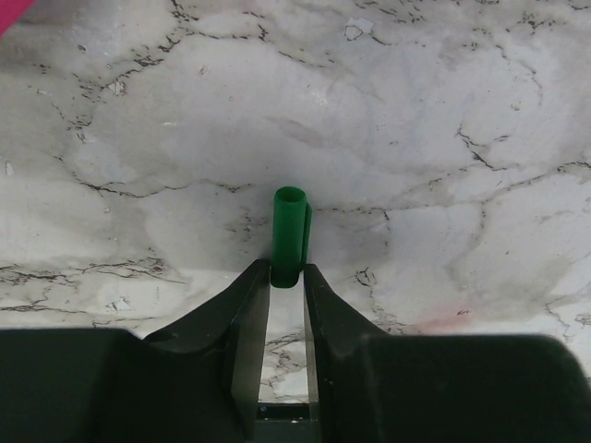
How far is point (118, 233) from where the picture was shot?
0.13 metres

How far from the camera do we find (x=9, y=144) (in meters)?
0.10

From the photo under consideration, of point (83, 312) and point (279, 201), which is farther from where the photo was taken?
point (83, 312)

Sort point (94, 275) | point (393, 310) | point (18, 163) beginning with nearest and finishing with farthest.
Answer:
point (18, 163) → point (94, 275) → point (393, 310)

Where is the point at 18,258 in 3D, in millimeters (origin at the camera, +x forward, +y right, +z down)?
(132, -103, 12)

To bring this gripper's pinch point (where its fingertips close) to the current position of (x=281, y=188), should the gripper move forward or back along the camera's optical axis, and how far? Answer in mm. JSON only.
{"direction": "back", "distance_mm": 24}

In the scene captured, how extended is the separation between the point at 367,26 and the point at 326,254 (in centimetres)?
8.6

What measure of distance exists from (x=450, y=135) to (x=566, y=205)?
0.07 m

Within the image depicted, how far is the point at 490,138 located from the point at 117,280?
0.15m

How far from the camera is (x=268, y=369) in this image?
0.21m

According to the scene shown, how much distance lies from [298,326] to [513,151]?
12.2 cm

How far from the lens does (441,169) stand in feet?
0.43

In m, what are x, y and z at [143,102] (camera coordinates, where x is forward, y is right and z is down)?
(0.102, -0.044, -0.035)

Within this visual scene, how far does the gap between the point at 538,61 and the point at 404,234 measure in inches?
2.90

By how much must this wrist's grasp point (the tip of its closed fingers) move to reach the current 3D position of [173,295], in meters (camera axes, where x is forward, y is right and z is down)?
(0.006, -0.047, 0.011)

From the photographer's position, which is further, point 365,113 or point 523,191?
point 523,191

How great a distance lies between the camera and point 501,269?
174 millimetres

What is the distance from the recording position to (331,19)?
9.4 cm

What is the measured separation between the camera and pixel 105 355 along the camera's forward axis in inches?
1.31

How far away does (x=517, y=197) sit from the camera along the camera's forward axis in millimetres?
144

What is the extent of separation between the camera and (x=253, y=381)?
0.10m

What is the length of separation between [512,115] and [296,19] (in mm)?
79

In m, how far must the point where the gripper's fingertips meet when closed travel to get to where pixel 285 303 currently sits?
0.03

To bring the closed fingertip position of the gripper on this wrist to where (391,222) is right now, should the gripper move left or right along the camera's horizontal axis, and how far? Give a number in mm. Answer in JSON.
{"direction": "right", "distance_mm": 44}

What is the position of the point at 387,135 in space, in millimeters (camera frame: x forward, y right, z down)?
(119, 29, -30)

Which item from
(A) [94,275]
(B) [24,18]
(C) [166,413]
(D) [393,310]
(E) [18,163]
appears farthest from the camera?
(D) [393,310]
